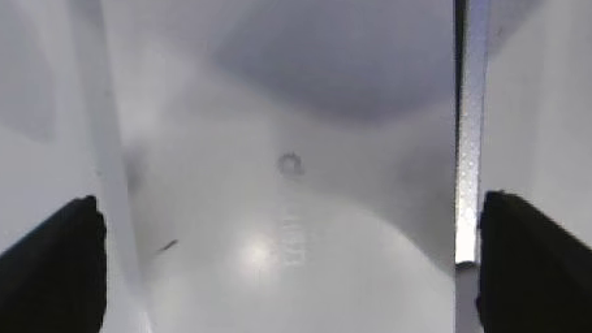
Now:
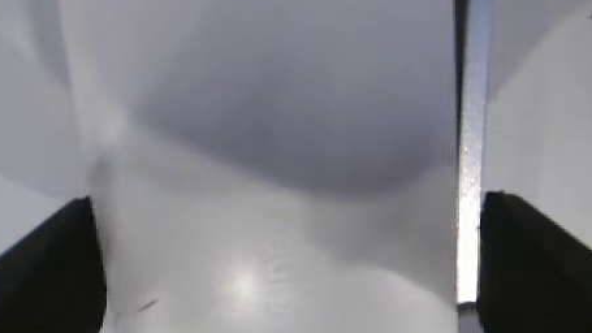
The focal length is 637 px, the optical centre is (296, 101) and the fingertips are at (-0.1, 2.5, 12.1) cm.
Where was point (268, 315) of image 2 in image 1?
[280, 265]
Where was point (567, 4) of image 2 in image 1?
out of view
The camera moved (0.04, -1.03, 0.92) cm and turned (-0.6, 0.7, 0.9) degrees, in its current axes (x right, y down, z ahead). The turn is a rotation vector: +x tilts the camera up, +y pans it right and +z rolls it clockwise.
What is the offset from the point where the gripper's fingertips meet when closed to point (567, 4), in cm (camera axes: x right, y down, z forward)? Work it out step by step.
Same point in image 1: out of view, so can't triangulate
Depth ≈ 13.7 cm
Right of the camera = (x - centre x) * depth / focal length = (567 - 296) * 13.7 / 637 = 5.8 cm
Down from the camera = (y - centre y) * depth / focal length = (4 - 101) * 13.7 / 637 = -2.1 cm
Offset = (right, down, depth) - fingertips = (5.8, -2.1, 13.7) - (-0.1, 2.5, 12.1) = (5.9, -4.6, 1.6) cm
Would the fingertips close on that exact spot? no
